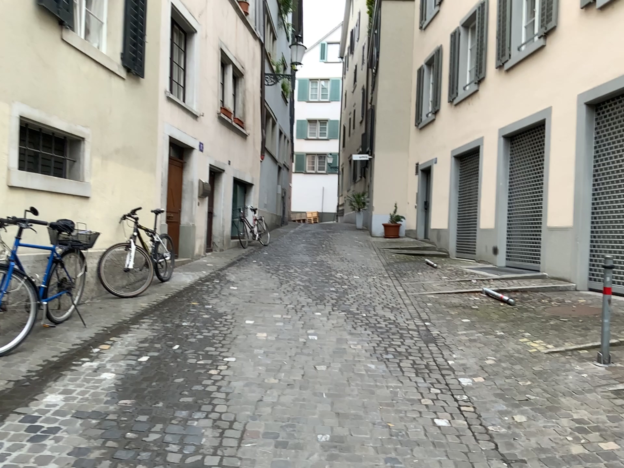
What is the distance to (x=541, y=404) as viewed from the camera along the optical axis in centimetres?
340

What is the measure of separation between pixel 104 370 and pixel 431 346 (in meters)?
2.76

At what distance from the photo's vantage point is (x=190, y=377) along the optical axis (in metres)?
3.71

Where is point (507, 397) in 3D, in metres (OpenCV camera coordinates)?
(1.36, 1.11, 3.53)

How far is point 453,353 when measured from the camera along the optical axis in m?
4.48

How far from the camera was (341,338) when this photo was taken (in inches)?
193

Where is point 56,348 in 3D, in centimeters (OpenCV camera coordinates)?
(-202, 92, 418)

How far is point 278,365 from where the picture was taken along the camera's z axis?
405cm

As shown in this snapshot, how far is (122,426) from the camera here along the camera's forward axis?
2.92 meters

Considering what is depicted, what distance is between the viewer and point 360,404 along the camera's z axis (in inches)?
133

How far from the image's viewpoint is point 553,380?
12.4ft

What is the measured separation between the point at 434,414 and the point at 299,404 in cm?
85

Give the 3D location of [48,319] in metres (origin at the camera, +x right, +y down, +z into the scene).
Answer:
(-2.44, 0.80, 4.91)

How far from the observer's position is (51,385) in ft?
11.4
